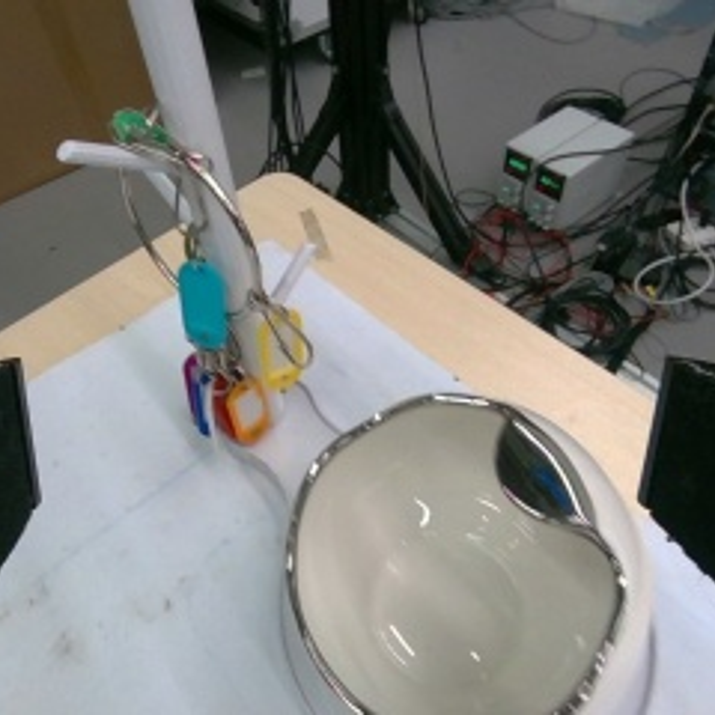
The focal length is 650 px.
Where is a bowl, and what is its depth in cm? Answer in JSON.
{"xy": [466, 603], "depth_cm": 28.2}
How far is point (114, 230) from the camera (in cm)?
158.2
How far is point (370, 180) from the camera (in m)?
1.40
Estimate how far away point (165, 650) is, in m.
0.32
